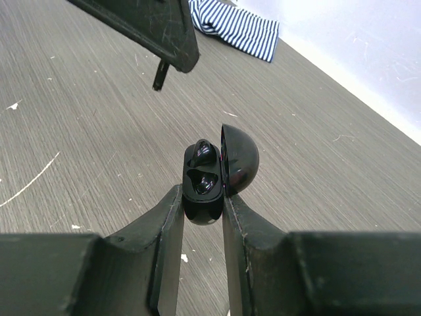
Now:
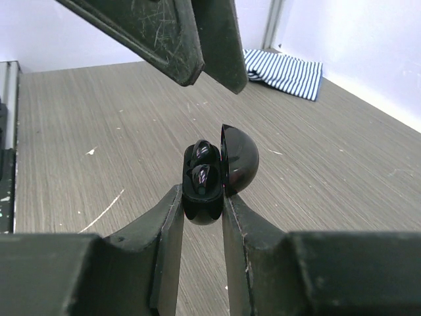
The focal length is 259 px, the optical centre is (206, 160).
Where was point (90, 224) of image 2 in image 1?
[16, 193]
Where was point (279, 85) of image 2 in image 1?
[236, 42]
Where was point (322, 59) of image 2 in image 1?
[279, 18]
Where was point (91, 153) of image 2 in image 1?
[14, 107]
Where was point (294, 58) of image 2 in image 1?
[251, 14]
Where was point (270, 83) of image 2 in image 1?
[226, 39]
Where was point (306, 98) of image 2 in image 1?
[262, 58]
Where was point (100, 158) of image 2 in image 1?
[26, 115]
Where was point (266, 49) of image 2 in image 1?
[222, 0]
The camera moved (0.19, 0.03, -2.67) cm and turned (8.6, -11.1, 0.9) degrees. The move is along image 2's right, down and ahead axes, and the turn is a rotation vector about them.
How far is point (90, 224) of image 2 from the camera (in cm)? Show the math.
Match in image 1: (16, 193)
Lens distortion: small
Corrected for the turn = (16, 193) rotated by (-8.6, 11.1, -0.9) degrees = (81, 230)
Parallax in x = 81 - 90 = -9 px, too small to triangulate
Depth ≈ 29.9 cm
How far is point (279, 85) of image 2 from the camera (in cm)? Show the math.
Match in image 1: (236, 42)
Lens distortion: small
Corrected for the turn = (236, 42) rotated by (-8.6, 11.1, -0.9) degrees = (284, 82)
Parallax in x = 284 - 279 = 5 px, too small to triangulate
Depth ≈ 59.6 cm
